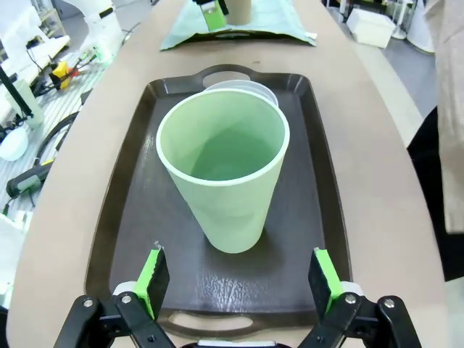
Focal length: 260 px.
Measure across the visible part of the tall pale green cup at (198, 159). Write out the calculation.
Real size ~ 8.2 cm
Endpoints: (156, 147), (275, 183)
Size in pixels = sqrt((275 - 156)**2 + (183 - 147)**2) = 124 px
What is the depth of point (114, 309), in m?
0.09
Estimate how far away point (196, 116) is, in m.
0.20
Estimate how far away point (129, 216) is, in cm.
31.7
